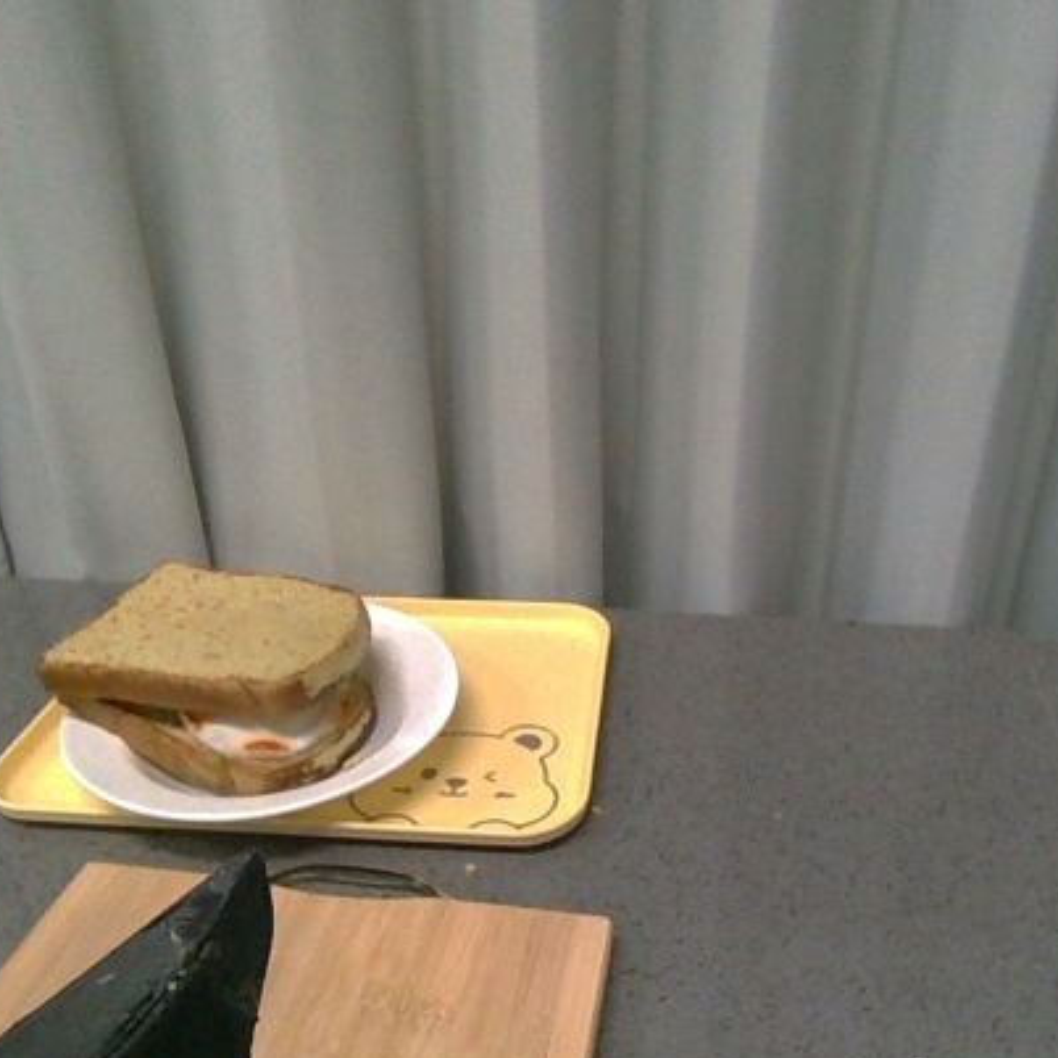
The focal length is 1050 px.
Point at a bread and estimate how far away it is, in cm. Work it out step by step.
Pixel: (219, 672)
Edge pixels: (41, 662), (373, 697)
Span in pixels = √((373 − 41)² + (697 − 662)²) = 334 px
Physical span ≈ 16.0 cm
Distance from the camera = focal length × physical span / span in pixels = 1050 × 16.0 / 334 = 50.3 cm
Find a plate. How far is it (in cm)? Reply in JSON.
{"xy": [414, 669], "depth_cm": 58.6}
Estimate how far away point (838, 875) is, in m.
0.489
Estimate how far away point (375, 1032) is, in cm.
39.0
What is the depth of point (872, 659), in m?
0.668
